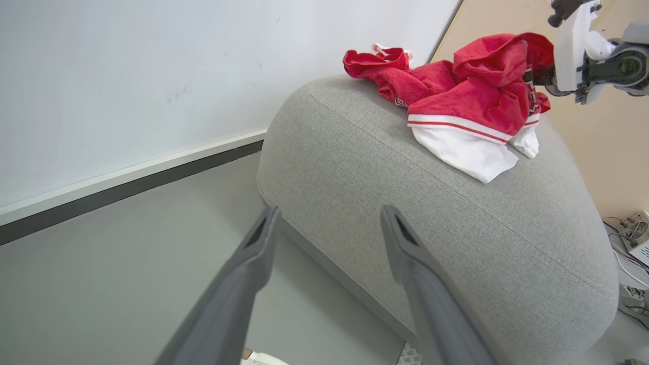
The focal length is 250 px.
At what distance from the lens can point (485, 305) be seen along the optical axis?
0.299 meters

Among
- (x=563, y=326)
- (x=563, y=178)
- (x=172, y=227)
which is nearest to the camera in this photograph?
(x=563, y=326)

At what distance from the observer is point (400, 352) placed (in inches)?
18.43

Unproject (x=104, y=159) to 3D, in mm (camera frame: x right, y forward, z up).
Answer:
(-396, 429, 61)

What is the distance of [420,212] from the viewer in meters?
0.315

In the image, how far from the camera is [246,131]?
679 mm

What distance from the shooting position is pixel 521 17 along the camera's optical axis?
1.099m

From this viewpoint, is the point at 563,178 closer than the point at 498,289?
No

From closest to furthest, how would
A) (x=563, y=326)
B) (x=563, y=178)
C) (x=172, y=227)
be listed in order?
(x=563, y=326) → (x=563, y=178) → (x=172, y=227)

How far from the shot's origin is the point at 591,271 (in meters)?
0.273

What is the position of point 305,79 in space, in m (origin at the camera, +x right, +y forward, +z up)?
(-0.057, 0.733, 0.339)

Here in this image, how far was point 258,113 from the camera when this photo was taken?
67.0 centimetres

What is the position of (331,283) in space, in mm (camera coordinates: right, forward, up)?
(15, 526, -192)

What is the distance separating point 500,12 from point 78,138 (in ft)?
5.450

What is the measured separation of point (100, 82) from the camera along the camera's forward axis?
35.6 cm

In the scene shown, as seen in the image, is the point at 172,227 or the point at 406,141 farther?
the point at 172,227

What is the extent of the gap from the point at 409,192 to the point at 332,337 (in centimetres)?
31.1

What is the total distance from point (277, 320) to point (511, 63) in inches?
20.47

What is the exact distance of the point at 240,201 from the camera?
607 mm

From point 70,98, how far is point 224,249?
343mm

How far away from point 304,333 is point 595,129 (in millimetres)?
1637

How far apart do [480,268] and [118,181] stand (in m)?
0.621

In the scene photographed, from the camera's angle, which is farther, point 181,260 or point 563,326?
point 181,260
